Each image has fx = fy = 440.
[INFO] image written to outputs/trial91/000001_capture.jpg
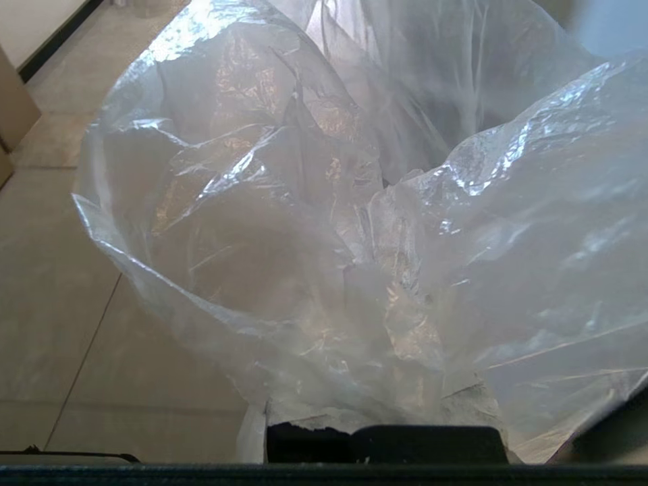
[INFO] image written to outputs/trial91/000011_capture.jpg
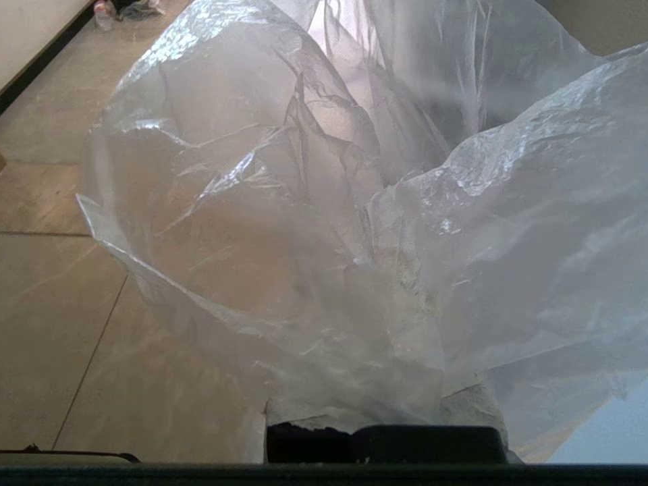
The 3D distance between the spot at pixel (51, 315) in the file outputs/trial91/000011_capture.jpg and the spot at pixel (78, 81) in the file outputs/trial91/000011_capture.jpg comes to 0.936m.
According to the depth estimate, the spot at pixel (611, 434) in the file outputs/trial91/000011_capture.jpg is 0.342m from the camera.
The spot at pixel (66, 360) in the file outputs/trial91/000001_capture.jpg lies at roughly 0.766m from the camera.
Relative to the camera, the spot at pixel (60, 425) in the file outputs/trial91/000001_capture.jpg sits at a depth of 0.691m.
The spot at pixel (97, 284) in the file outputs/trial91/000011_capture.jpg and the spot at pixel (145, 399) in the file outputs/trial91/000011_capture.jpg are 0.285m apart.
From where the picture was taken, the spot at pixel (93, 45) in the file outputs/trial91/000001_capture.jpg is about 1.589m away.
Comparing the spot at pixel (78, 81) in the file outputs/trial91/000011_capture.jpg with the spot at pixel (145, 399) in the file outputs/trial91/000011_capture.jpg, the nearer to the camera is the spot at pixel (145, 399) in the file outputs/trial91/000011_capture.jpg.
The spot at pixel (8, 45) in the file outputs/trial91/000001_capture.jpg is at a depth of 1.363m.
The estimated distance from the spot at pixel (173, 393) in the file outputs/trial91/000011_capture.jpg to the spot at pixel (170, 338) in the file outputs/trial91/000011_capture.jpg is 0.108m.
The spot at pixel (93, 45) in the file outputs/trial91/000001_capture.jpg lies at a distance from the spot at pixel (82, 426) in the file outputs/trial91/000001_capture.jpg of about 1.433m.
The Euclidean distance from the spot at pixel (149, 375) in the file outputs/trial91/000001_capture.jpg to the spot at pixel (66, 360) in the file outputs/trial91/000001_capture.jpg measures 0.159m.
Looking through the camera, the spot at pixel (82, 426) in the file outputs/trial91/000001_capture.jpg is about 0.690m away.
